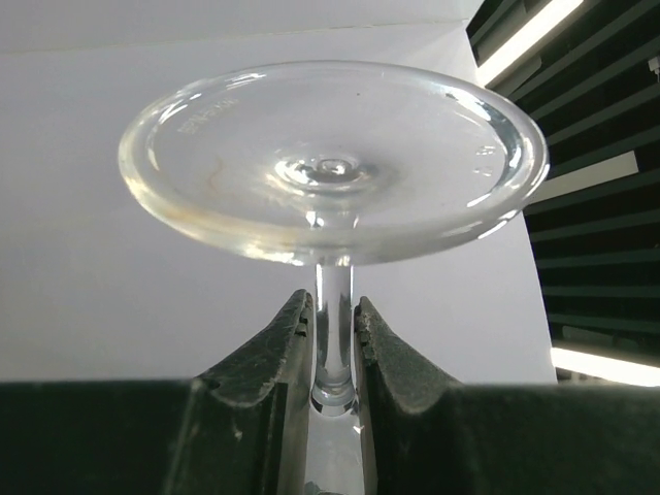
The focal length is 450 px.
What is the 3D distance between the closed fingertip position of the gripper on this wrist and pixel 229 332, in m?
0.506

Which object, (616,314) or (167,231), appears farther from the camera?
(616,314)

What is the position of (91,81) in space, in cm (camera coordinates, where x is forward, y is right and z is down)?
(63.6, -33.8, -23.4)

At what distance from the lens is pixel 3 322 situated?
1.893 ft

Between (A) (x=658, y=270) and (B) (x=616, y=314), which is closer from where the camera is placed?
(A) (x=658, y=270)

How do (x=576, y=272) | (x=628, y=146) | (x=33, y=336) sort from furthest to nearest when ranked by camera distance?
(x=576, y=272) → (x=628, y=146) → (x=33, y=336)

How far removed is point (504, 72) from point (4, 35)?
7.835ft

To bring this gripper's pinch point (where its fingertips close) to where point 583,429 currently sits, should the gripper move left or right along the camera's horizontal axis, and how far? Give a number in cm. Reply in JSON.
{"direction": "right", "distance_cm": 1.7}

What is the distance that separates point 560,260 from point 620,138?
2.345 ft

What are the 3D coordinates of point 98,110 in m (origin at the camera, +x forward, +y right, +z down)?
(0.633, -0.326, -0.192)

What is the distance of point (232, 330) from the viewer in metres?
0.626

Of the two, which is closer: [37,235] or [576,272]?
[37,235]

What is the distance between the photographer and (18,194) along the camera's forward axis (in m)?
0.600

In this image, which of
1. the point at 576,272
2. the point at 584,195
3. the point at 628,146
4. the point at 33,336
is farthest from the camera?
the point at 576,272

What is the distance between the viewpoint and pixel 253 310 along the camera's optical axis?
633 mm

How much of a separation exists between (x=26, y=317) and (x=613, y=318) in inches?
92.58

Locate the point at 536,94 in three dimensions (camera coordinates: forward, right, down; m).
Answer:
(2.248, 1.058, -0.783)

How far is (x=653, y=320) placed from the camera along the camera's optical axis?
6.252 ft

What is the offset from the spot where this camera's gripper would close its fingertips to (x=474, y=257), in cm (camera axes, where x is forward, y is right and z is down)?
(52.9, 22.1, -0.4)

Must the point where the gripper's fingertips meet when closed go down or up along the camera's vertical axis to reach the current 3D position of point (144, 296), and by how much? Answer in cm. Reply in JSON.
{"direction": "down", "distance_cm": 4.8}

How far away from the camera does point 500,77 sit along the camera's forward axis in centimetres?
245.7

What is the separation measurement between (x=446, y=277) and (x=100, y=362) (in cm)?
49.6

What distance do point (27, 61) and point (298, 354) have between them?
0.730 m

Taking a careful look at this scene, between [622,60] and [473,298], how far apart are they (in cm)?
168.8

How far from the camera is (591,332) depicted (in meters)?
2.264

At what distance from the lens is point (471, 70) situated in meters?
0.739

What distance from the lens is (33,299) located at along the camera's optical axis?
0.587m
